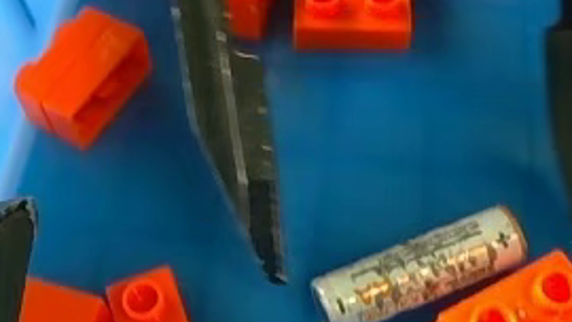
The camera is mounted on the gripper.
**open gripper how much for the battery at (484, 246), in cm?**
1.3 cm

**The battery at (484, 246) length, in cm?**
4.6 cm

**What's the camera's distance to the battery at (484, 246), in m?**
0.179 m

